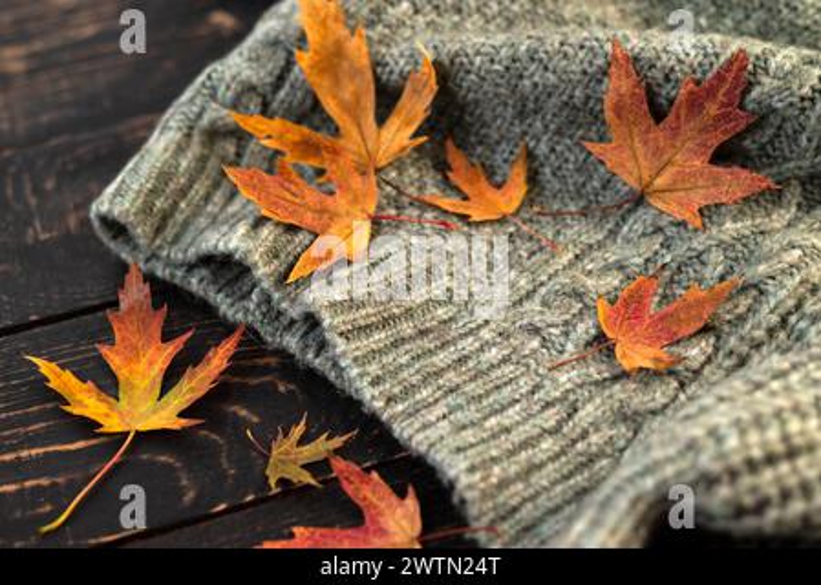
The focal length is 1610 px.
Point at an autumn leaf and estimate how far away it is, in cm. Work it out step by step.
Pixel: (136, 377)
Edges: (41, 531), (165, 308)
Size in pixels = sqrt((165 - 41)**2 + (531 - 308)**2) = 255 px
Real size ~ 10.0 cm
Depth = focal length * real size / size in pixels = 1610 * 10.0 / 255 = 63.1 cm
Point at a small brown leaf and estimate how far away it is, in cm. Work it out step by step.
Pixel: (298, 456)
Edges: (266, 474), (353, 432)
Size in pixels = sqrt((353 - 266)**2 + (474 - 432)**2) = 97 px
Real size ~ 3.7 cm
Depth = focal length * real size / size in pixels = 1610 * 3.7 / 97 = 61.4 cm
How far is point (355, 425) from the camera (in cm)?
62.0
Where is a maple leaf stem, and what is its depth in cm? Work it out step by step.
Pixel: (587, 209)
Edges: (536, 212), (640, 198)
Size in pixels = sqrt((640 - 536)**2 + (212 - 198)**2) = 105 px
Real size ~ 4.4 cm
Depth = focal length * real size / size in pixels = 1610 * 4.4 / 105 = 67.5 cm
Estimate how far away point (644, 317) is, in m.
0.608
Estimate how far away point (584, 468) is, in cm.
57.9
